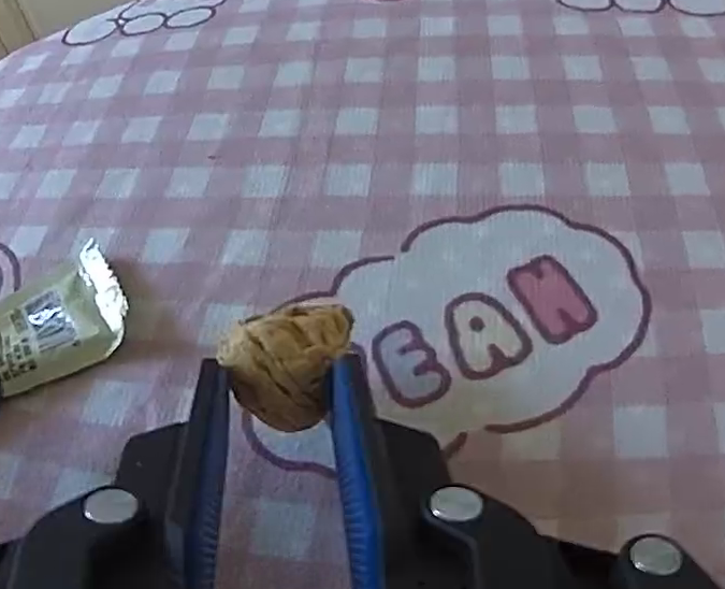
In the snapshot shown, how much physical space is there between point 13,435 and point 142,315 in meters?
0.05

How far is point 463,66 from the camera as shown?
20.7 centimetres

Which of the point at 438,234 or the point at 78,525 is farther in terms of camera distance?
the point at 438,234

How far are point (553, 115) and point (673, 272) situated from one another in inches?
2.51

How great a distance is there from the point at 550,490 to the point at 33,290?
14.4 cm

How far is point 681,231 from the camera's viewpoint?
16.0cm

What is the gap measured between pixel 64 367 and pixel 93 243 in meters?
0.04

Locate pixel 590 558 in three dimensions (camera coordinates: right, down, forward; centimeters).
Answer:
(3.1, 3.5, 7.9)

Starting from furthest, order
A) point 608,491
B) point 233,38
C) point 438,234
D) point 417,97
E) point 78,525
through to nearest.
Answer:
point 233,38, point 417,97, point 438,234, point 608,491, point 78,525

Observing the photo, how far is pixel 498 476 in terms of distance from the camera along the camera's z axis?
0.13 m

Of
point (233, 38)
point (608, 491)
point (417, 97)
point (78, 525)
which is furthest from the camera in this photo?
point (233, 38)

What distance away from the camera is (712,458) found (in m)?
0.13

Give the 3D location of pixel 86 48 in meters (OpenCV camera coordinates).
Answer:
(-0.114, -0.102, 0.246)

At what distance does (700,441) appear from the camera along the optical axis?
0.13 m

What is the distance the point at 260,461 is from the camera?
13.9 cm

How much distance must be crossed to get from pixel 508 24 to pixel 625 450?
0.508 ft

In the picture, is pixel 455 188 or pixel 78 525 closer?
pixel 78 525

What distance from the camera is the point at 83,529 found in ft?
0.24

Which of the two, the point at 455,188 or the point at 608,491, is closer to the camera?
the point at 608,491

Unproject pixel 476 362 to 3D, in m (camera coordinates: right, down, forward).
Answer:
(0.026, 0.016, 0.147)

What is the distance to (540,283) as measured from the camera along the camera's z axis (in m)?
0.16

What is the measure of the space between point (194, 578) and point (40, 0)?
98.2 cm

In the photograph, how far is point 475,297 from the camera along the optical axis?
157 millimetres
